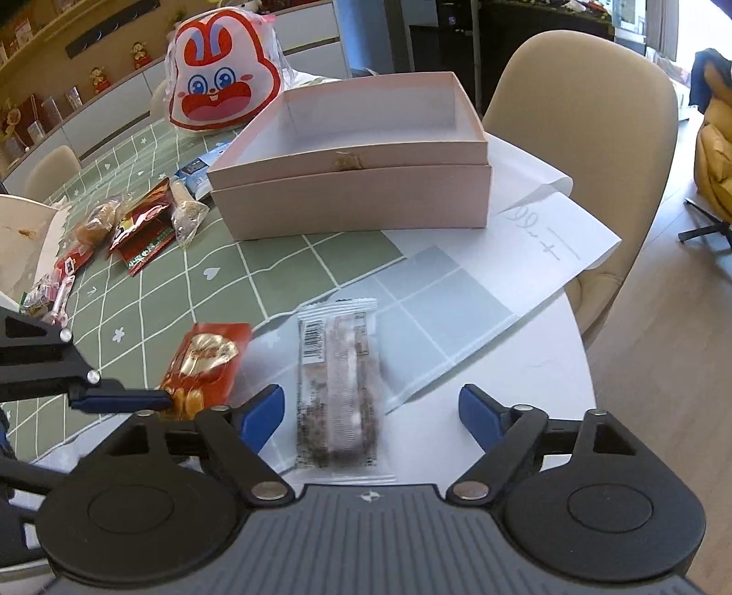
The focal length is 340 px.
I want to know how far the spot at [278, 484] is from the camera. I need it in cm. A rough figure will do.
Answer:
Approximately 6 centimeters.
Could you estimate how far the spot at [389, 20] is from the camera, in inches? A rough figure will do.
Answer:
Approximately 89 inches.
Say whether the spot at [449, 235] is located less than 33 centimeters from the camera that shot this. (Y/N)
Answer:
Y.
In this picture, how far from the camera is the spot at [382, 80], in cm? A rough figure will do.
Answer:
Approximately 31 centimeters.
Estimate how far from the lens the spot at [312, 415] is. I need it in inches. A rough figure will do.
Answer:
Approximately 6 inches.
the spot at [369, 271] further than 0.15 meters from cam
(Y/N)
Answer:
Y.
